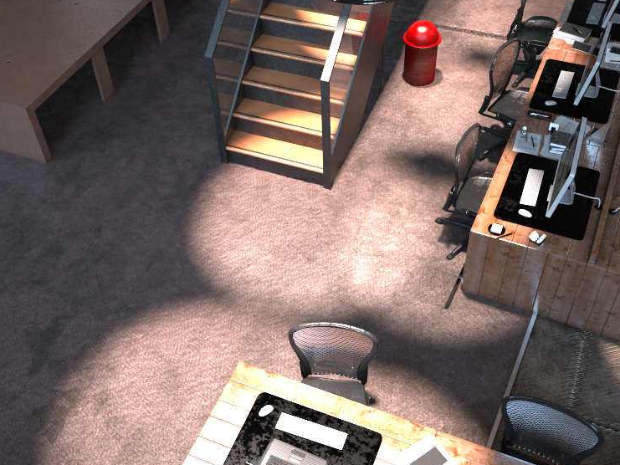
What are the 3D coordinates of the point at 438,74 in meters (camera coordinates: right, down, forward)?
(1.46, -1.81, 8.49)

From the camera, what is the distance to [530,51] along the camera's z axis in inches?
323

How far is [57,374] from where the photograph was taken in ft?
19.3

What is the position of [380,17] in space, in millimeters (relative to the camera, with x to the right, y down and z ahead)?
(703, -2150, 7400)

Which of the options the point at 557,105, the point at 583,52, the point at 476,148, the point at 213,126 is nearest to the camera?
the point at 476,148

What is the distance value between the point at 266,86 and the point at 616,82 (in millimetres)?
3323

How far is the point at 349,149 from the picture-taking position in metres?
7.59

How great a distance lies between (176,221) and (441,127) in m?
2.94

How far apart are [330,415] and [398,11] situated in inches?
246

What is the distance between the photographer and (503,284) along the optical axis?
6081 millimetres

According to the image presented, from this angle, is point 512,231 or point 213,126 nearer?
point 512,231

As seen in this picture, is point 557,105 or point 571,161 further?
point 557,105

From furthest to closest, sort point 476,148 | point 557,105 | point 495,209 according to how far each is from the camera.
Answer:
point 557,105, point 476,148, point 495,209

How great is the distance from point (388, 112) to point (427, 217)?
162 cm

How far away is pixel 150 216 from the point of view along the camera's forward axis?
7083mm

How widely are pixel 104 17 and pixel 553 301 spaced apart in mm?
5670

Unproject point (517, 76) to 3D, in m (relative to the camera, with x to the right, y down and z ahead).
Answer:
(2.33, -1.76, 8.39)

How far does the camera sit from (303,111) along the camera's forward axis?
740 centimetres

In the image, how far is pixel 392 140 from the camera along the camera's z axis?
7.72 metres

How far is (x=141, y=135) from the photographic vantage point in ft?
26.0

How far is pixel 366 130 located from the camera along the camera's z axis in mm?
7848

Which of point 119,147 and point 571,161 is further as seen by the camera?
point 119,147

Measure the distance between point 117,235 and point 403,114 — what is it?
3.28m
